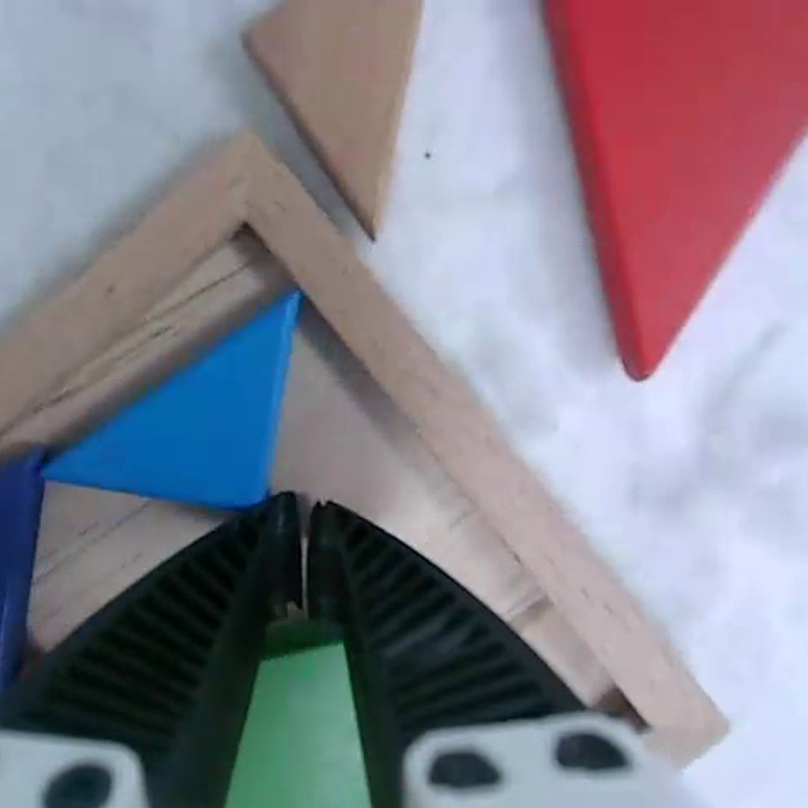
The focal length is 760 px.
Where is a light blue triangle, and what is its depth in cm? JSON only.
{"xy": [206, 424], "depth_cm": 11.5}
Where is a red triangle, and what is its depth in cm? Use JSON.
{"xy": [691, 138], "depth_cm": 11.0}
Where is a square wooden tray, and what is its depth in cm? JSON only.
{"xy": [455, 417], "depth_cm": 12.0}
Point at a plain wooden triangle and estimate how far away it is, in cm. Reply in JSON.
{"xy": [342, 77], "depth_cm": 10.6}
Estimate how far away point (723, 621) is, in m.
0.131
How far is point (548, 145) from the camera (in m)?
0.115
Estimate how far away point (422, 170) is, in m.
0.115
